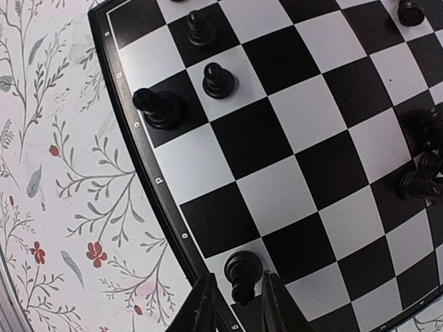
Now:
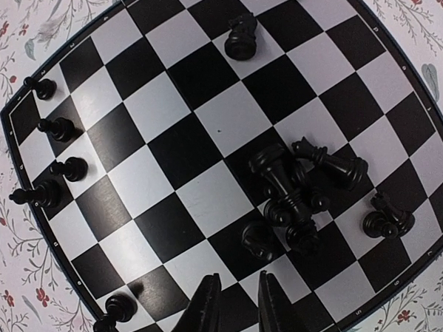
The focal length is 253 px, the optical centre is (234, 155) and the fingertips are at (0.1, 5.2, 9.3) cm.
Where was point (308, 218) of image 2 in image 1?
out of view
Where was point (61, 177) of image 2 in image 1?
[190, 91]
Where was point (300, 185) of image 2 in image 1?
out of view
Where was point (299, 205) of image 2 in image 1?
out of view
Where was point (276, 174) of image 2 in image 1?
out of view
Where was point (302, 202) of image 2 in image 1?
out of view
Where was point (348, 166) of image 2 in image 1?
out of view
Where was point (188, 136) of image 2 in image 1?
[363, 77]
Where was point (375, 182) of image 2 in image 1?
out of view
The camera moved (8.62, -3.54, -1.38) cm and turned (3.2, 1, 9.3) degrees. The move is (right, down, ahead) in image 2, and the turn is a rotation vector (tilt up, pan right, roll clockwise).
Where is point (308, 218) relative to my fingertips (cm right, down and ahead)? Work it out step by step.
Same point in image 1: out of view, so can't triangulate
Depth ~ 11.2 cm
Right of the camera ~ 3.4 cm
Down from the camera ~ 3.0 cm
From the fingertips = (right, down, depth) - fingertips = (3.4, 3.0, 11.2) - (0.1, 5.2, 9.3) = (3.3, -2.2, 1.9) cm
Between the fingers? no
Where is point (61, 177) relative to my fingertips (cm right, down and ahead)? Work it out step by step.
Same point in image 1: (190, 91)
Lens distortion: too large to triangulate
Depth ~ 14.0 cm
Right of the camera ~ -11.5 cm
Down from the camera ~ 1.5 cm
From the fingertips = (right, down, depth) - fingertips = (-11.5, 1.5, 14.0) - (0.1, 5.2, 9.3) = (-11.6, -3.7, 4.7) cm
Between the fingers? no
